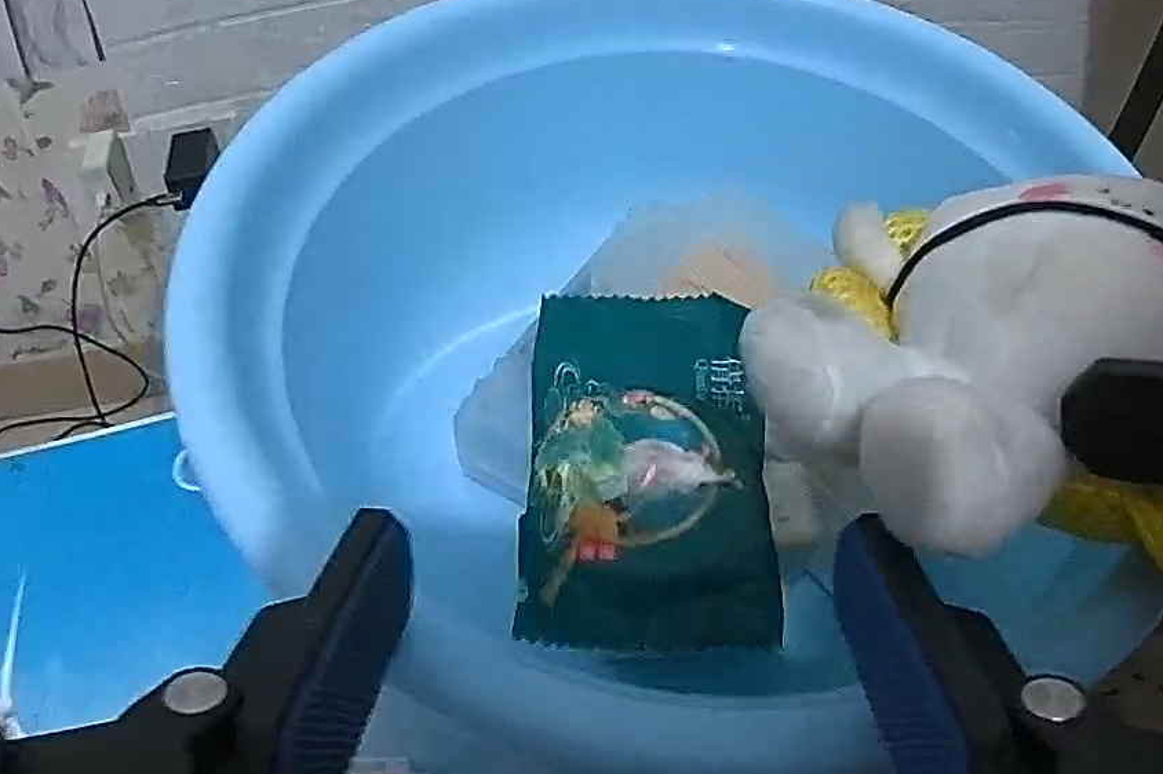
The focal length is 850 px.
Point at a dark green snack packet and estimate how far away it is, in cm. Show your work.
Position in the image: (648, 543)
Edge pixels: (531, 473), (761, 475)
Apparent size = √((761 − 531)² + (475 − 473)²) = 230 px
Real size ≈ 4.5 cm
Depth = focal length × real size / apparent size = 850 × 4.5 / 230 = 16.6 cm
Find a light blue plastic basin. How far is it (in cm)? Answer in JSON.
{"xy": [387, 221], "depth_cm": 24.2}
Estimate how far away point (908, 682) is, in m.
0.082
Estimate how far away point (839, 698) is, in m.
0.115
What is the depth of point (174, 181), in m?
0.639
